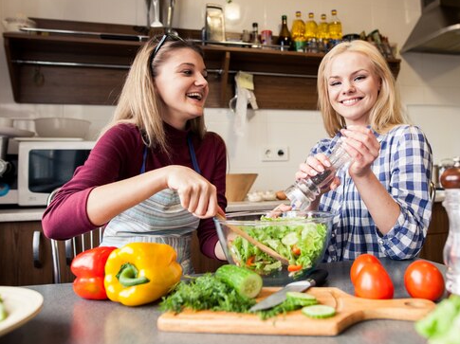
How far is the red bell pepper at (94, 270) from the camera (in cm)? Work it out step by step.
Endpoints: (95, 247), (95, 300)
True size ≈ 10.5 cm
Size in the image = 300 − 247 = 53 px
Focal length ≈ 390 px
Depth = focal length × true size / size in the image = 390 × 10.5 / 53 = 77.3 cm
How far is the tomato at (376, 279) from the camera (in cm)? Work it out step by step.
Endpoints: (353, 284), (393, 284)
True size ≈ 7.1 cm
Size in the image = 393 − 353 = 40 px
Depth = focal length × true size / size in the image = 390 × 7.1 / 40 = 69.2 cm
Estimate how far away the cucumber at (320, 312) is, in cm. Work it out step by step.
Endpoints: (301, 311), (336, 311)
True size ≈ 5.3 cm
Size in the image = 336 − 301 = 35 px
Depth = focal length × true size / size in the image = 390 × 5.3 / 35 = 59.1 cm
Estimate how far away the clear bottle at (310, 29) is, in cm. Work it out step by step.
Endpoints: (311, 12), (311, 51)
True size ≈ 29.3 cm
Size in the image = 51 − 12 = 39 px
Depth = focal length × true size / size in the image = 390 × 29.3 / 39 = 293.0 cm
